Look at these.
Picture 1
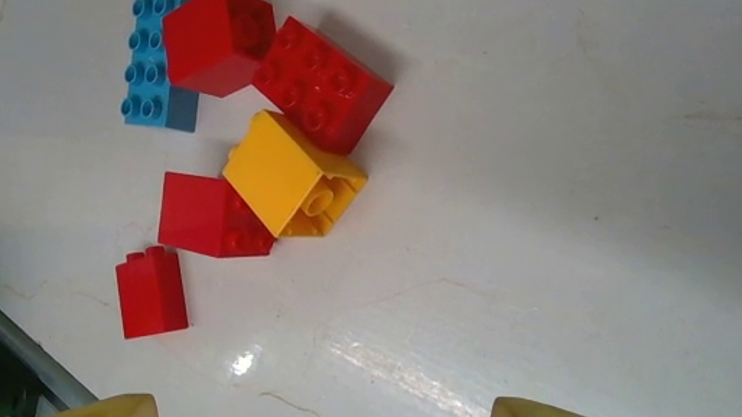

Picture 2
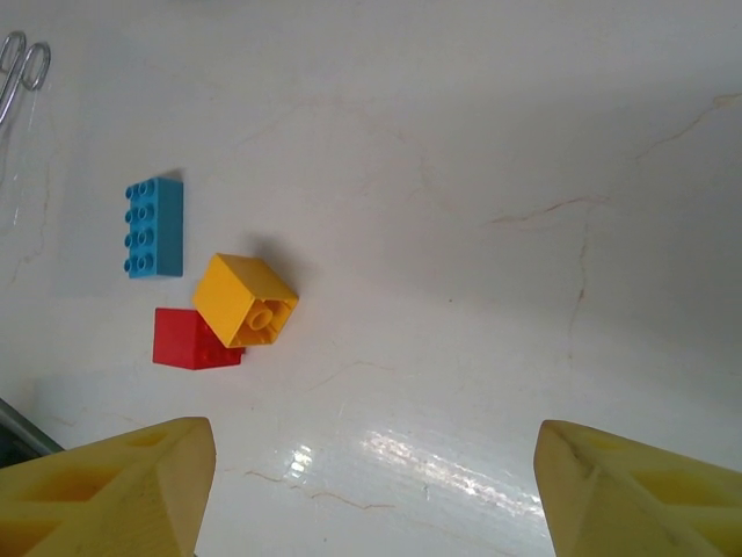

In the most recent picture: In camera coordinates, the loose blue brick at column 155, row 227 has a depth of twenty-eight centimetres.
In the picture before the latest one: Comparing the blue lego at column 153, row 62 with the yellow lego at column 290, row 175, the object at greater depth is the blue lego.
